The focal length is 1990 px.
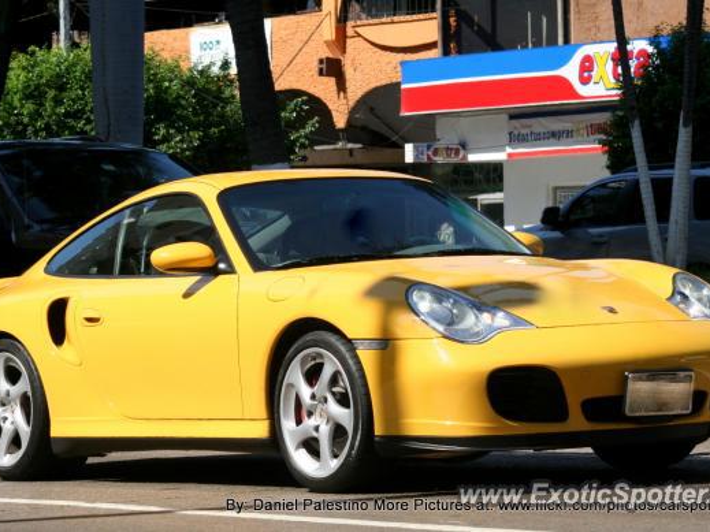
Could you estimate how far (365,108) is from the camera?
49657mm

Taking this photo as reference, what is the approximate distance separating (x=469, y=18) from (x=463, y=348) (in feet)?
126

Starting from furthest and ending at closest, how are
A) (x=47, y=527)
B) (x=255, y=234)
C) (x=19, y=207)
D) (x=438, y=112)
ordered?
(x=438, y=112)
(x=19, y=207)
(x=255, y=234)
(x=47, y=527)

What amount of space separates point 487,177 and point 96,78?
27.6 m

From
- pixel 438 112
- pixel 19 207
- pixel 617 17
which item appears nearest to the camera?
pixel 19 207

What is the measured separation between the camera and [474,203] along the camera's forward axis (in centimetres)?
4657

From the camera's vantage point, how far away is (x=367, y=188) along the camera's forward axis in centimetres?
895

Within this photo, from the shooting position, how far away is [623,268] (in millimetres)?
8542

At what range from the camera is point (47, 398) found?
30.3ft

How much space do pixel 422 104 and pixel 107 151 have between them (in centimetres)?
2954

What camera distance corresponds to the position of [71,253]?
9645mm

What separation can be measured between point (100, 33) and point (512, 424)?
1213 centimetres

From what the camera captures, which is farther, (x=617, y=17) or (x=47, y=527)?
(x=617, y=17)

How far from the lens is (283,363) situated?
316 inches

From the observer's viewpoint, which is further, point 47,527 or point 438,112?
point 438,112

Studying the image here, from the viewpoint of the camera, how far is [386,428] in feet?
25.0

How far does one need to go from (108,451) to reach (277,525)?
233 cm

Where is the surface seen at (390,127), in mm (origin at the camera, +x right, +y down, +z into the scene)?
(891, -3462, 49784)

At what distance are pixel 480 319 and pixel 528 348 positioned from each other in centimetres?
22

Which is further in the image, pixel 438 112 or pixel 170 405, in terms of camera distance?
pixel 438 112

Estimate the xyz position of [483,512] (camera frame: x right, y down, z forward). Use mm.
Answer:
(464, 888, 7165)

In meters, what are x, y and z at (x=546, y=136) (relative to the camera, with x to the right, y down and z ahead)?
(4.06, -2.76, 42.13)

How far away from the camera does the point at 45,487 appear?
900 centimetres
